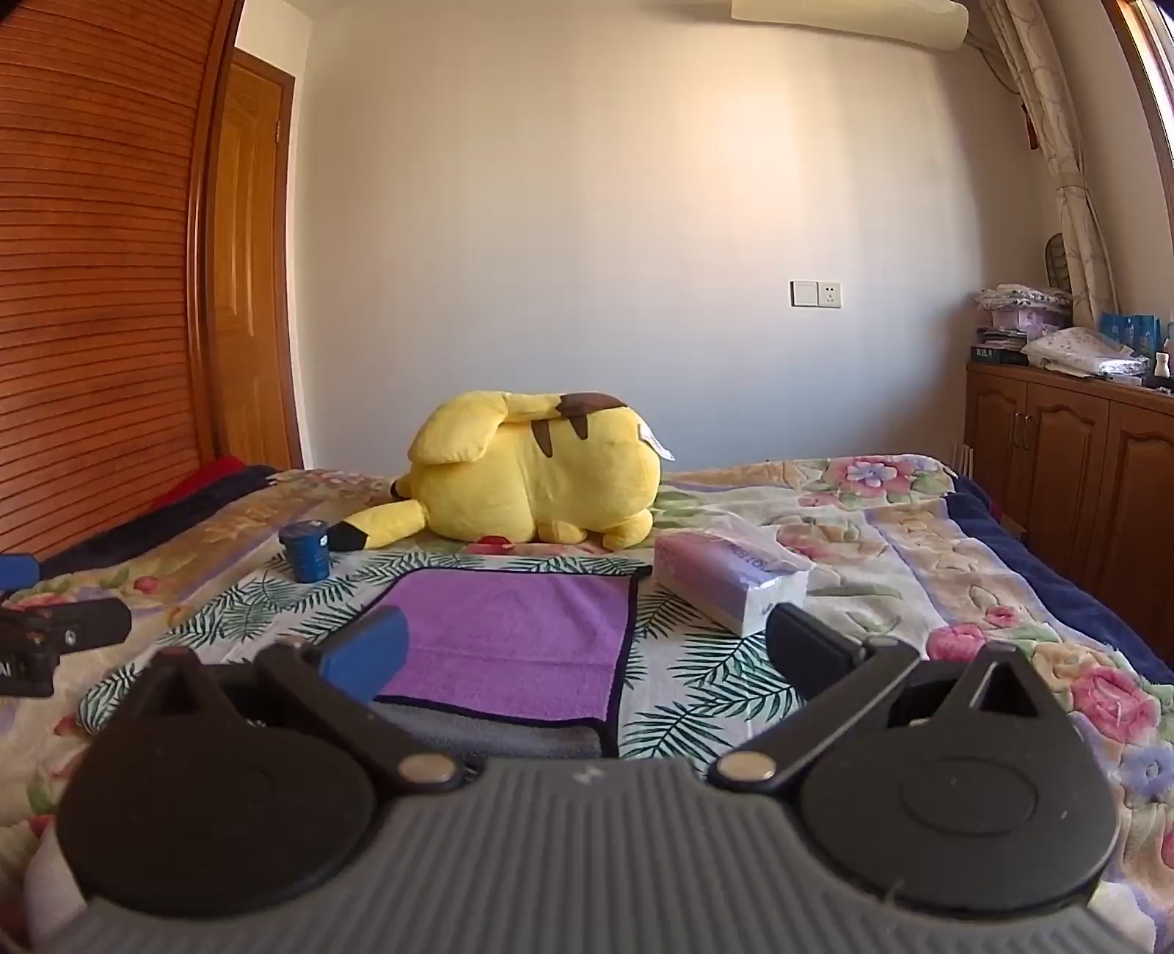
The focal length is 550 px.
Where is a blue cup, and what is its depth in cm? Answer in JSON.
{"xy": [303, 541], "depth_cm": 59.9}
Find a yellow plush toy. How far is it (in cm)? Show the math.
Position in the image: (519, 468)
Edge pixels: (499, 392), (500, 536)
Span in the image = √((500 − 499)² + (536 − 392)²) = 144 px
Actual span ≈ 21.7 cm
Distance = focal length × actual span ÷ span in the image = 550 × 21.7 ÷ 144 = 82.9 cm
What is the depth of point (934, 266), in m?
1.473
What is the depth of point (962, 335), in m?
1.512
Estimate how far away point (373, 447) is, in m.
1.963
